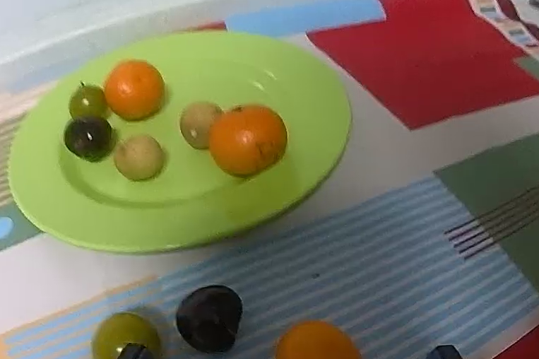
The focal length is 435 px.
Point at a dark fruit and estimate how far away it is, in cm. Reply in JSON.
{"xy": [209, 316], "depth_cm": 16.6}
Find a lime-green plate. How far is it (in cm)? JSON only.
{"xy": [294, 195], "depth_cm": 20.9}
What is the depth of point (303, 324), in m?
0.162
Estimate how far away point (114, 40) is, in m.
0.309
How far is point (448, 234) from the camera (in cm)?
21.9
